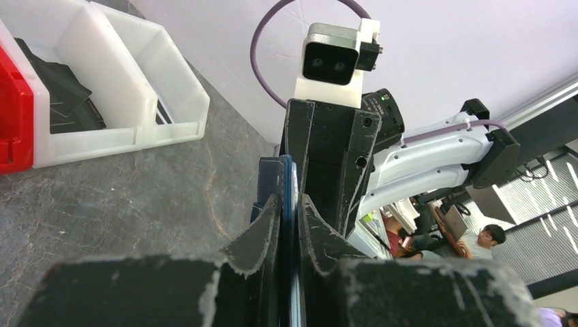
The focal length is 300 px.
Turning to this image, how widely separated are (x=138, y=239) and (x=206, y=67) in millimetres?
472

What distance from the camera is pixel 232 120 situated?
0.652 meters

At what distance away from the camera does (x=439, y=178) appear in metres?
0.443

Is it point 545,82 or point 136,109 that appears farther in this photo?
point 545,82

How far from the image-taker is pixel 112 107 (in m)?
0.354

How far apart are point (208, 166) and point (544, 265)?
4683 millimetres

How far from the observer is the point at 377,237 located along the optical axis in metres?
1.002

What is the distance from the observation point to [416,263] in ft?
0.111

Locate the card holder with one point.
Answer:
[272, 179]

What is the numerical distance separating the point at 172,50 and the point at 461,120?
0.438 metres

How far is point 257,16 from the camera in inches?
24.38

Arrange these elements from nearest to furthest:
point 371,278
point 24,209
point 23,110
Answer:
point 371,278 < point 23,110 < point 24,209

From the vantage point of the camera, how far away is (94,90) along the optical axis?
35.7 cm

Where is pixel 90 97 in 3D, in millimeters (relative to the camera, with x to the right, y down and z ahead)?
(-251, -83, 360)

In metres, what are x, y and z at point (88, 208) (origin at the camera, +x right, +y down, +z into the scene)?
(-0.210, 0.045, 0.299)

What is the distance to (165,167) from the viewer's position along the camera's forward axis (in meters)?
0.415

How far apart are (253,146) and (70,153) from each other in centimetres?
40.9

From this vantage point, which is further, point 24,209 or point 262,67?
point 262,67
